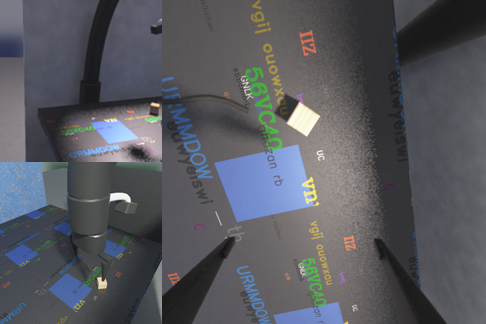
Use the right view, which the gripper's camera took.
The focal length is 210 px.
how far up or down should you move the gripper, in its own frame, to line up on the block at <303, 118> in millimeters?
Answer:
67 up
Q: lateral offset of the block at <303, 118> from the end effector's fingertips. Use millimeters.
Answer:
8 to the left
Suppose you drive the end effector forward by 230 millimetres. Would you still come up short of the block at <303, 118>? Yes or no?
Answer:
No
